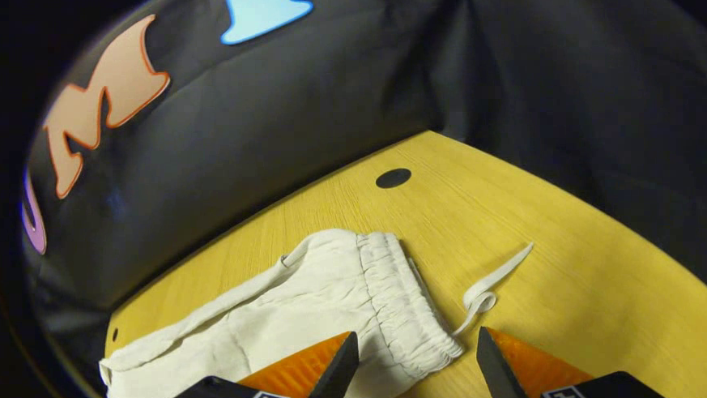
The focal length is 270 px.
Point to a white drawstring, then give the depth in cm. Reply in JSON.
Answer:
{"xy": [491, 283], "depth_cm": 16.9}

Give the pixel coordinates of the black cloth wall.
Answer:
(540,76)

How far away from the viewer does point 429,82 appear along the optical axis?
49.9 cm

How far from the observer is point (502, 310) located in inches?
5.98

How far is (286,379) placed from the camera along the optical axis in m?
0.084

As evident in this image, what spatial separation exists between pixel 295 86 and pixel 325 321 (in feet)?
1.403

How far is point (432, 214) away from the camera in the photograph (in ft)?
0.953

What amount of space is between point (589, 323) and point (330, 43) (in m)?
0.560

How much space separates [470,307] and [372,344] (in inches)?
3.10

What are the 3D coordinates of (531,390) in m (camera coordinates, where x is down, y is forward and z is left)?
(0.079, 0.053, -0.061)

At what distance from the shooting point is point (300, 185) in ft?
1.702

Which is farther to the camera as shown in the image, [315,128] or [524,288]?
[315,128]

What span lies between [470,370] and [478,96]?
22.77 inches

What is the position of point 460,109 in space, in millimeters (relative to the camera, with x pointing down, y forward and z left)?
(-236, 523, -228)

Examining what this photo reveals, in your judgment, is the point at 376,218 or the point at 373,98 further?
the point at 373,98

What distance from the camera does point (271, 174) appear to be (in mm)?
493

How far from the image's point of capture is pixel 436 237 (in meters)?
0.253

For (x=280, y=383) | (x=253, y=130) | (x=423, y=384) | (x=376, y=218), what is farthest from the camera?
(x=253, y=130)

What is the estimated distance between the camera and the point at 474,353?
0.428 ft
